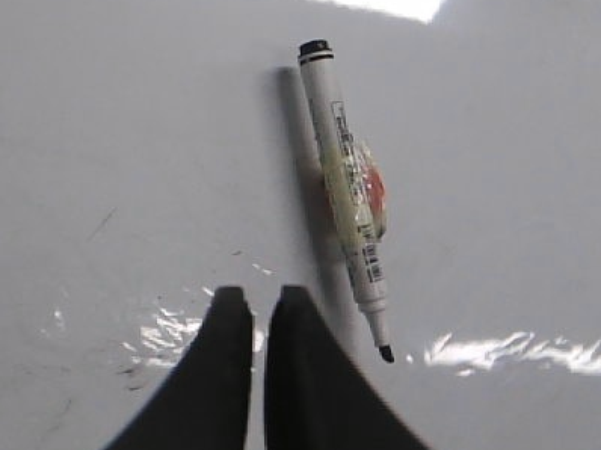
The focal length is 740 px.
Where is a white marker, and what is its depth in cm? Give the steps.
Position in the image: (340, 157)
Edge pixels: (310, 43), (391, 362)
Size in the image = sqrt((391 - 310)^2 + (362 - 43)^2) = 329 px
Physical size: about 13.8 cm
Distance from the camera = focal length * physical size / size in the image = 740 * 13.8 / 329 = 31.0 cm
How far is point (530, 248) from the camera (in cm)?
36.7
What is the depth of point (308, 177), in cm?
32.9
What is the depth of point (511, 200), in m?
0.368
